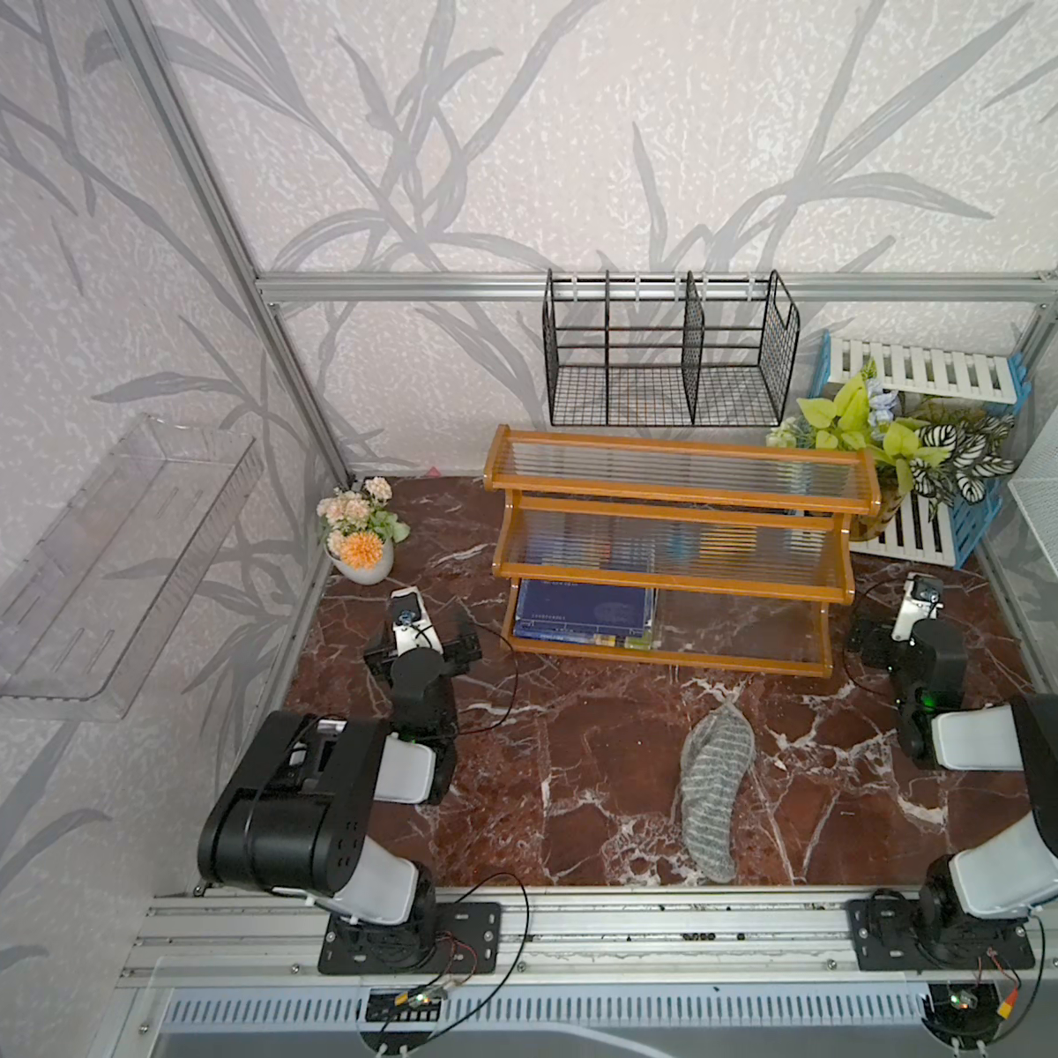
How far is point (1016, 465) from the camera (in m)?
0.912
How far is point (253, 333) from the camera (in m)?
0.989
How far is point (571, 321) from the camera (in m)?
1.029
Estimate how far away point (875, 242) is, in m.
0.941
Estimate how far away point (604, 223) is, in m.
0.914
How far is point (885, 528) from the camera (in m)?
1.127
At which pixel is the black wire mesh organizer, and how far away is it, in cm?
(651, 350), 107.3 cm
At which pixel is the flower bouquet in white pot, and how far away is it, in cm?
(359, 529), 99.9 cm
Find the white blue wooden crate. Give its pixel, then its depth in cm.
(944, 530), 113.3 cm
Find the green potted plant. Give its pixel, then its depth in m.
(860, 414), 0.943 m
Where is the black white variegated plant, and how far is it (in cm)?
(972, 437), 91.3 cm
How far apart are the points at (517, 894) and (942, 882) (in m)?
0.463
